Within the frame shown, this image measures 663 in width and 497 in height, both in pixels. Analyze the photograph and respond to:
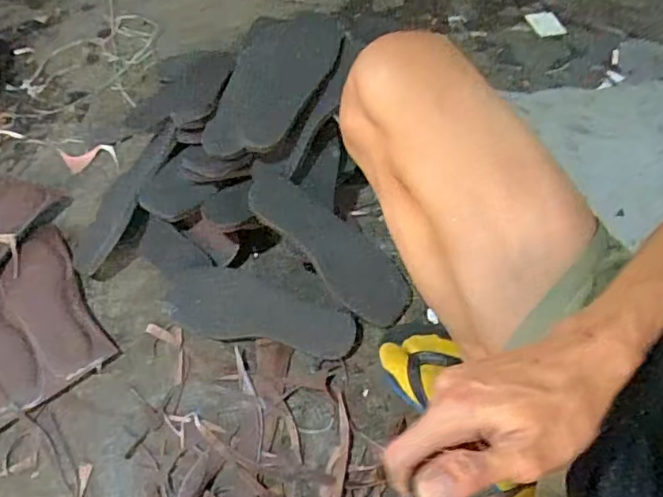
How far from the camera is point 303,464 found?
0.64 metres

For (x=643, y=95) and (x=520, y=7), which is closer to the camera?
(x=643, y=95)

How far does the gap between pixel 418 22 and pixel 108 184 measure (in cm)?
77.5

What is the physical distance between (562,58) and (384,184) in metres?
0.79

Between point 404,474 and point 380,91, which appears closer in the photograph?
point 404,474

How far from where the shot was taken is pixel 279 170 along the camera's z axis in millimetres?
780

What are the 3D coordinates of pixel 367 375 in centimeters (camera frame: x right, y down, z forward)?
(4.6, 16.4, 70.2)

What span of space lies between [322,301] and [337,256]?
0.243ft

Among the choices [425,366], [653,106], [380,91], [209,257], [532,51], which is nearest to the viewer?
[380,91]

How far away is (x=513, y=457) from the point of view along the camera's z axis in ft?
0.98

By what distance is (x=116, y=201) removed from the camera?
86.1 cm

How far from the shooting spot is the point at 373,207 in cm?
86.2

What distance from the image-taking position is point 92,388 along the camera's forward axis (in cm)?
71.0

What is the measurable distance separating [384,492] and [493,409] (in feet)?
1.16

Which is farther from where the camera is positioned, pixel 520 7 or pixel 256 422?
pixel 520 7

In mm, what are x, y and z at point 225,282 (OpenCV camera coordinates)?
(-150, 48, 774)

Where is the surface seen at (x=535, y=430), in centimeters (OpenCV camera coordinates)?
(11.5, 10.3, 30.8)

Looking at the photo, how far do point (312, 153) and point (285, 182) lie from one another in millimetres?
59

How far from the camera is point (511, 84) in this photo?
103.7 centimetres

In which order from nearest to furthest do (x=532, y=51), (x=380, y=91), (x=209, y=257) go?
(x=380, y=91), (x=209, y=257), (x=532, y=51)

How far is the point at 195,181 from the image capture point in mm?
796

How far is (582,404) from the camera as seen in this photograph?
31.5 centimetres

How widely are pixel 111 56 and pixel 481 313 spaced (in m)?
1.00
